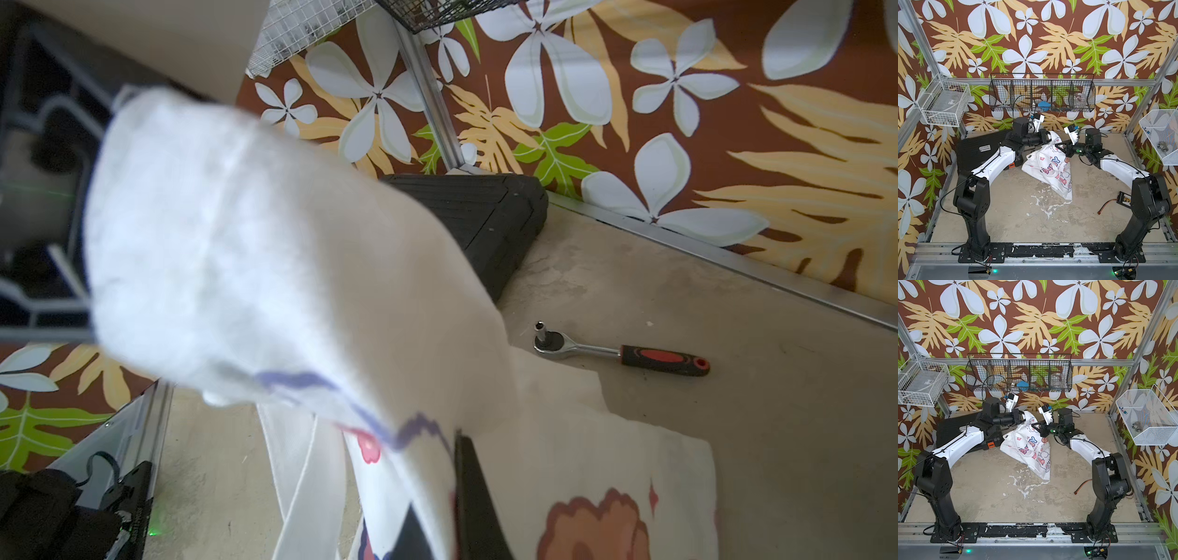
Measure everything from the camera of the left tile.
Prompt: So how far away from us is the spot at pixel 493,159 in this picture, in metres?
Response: 0.653 metres

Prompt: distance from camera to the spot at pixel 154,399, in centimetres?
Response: 59.4 centimetres

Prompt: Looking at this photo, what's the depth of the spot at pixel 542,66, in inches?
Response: 16.5 inches

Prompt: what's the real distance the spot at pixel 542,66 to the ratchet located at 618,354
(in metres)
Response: 0.354 metres

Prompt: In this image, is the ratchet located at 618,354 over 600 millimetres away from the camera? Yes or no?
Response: no

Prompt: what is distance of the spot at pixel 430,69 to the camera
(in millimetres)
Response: 636 millimetres

